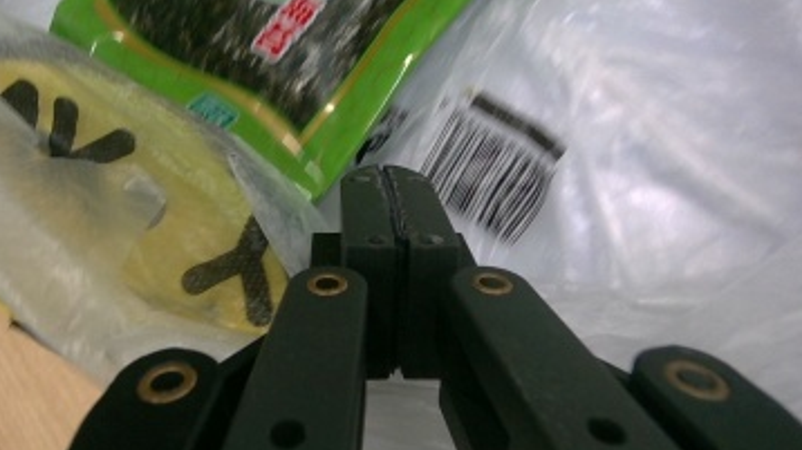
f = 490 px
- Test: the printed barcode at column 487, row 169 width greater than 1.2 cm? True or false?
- True.
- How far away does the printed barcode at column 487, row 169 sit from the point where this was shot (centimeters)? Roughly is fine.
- 12 cm from the camera.
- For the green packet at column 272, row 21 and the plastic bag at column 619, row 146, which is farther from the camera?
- The green packet, by depth.
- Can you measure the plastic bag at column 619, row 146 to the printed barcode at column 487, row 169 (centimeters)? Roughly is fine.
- roughly 3 cm
